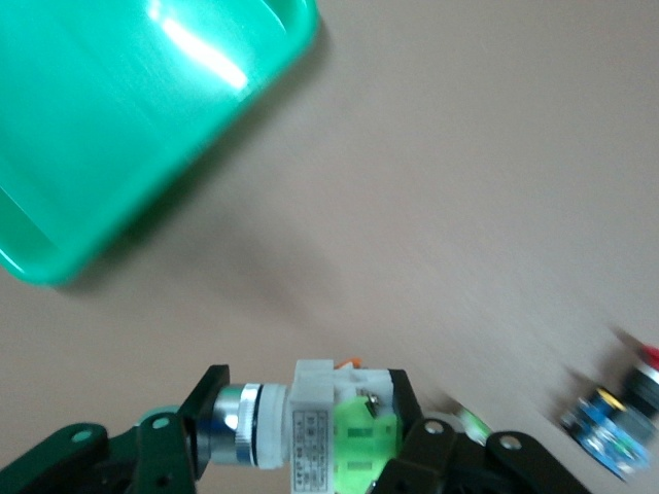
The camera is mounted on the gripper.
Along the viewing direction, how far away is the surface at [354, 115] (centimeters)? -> 25.3 cm
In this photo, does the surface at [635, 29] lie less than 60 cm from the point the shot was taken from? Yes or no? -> yes
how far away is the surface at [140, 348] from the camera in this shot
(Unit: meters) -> 0.269 m
